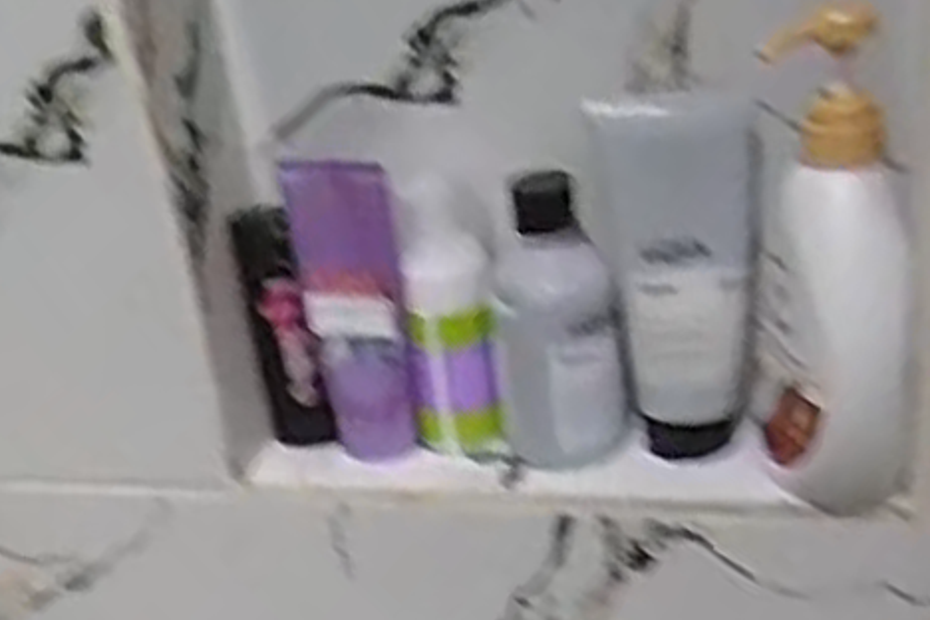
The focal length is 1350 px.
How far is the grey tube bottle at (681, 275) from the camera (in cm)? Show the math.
Edge pixels: (665, 94), (716, 451)
Actual span ≈ 17.3 cm
Span in the image = sqrt((716 - 665)^2 + (451 - 94)^2) = 361 px
Depth = focal length * actual span / span in the image = 1350 * 17.3 / 361 = 64.7 cm
